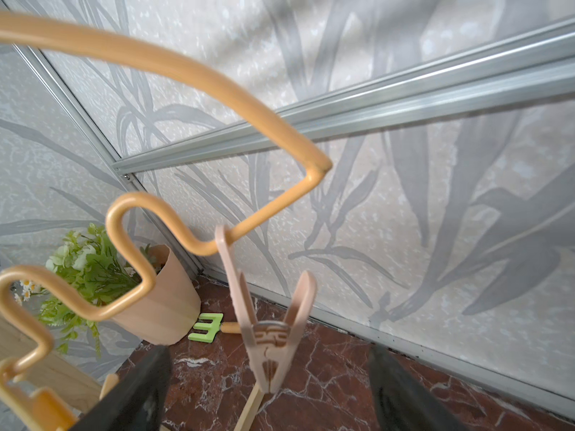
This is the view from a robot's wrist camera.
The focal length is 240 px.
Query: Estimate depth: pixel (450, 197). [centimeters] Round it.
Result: Estimated at 26 cm.
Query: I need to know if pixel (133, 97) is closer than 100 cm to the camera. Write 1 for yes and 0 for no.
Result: 1
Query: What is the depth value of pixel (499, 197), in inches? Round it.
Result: It's 9 in away.
